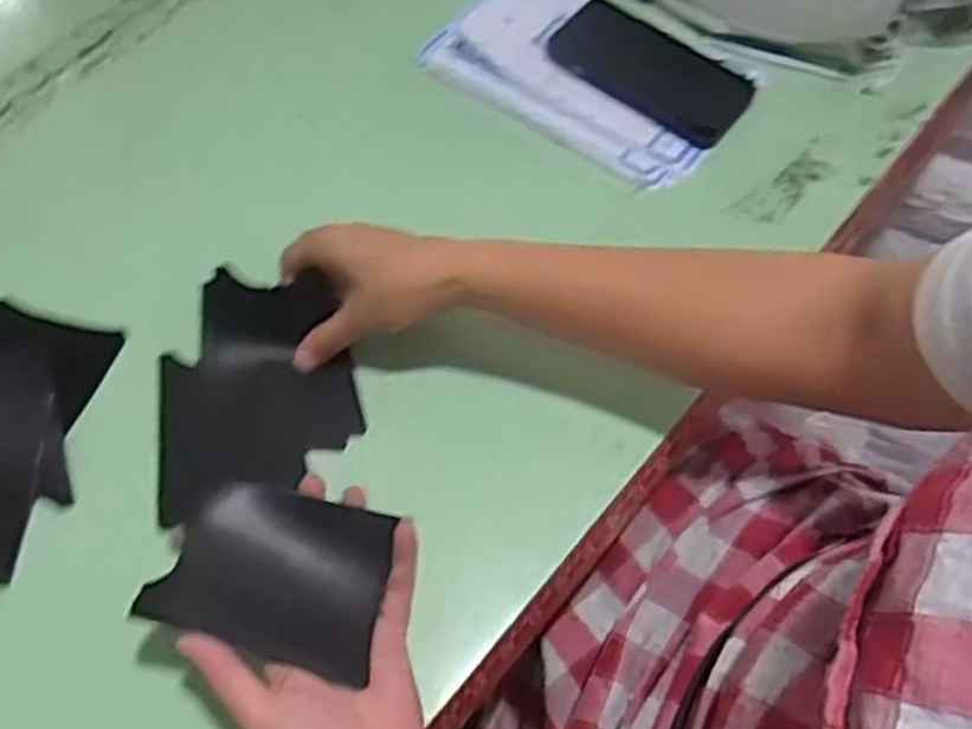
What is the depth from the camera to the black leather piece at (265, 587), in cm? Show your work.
Opposite edges: (133, 601), (370, 668)
Real span across the line of sight ~ 12.5 cm
Span in the image = sqrt((370 - 133)**2 + (668 - 601)**2) = 246 px
Focal length ~ 900 px
Distance from the camera = focal length * real span / span in the image = 900 * 12.5 / 246 = 45.7 cm
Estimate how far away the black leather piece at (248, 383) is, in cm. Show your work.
Opposite edges: (217, 269), (217, 493)
Real span across the line of sight ~ 13.6 cm
Span in the image = 493 - 269 = 224 px
Distance from the camera = focal length * real span / span in the image = 900 * 13.6 / 224 = 54.6 cm
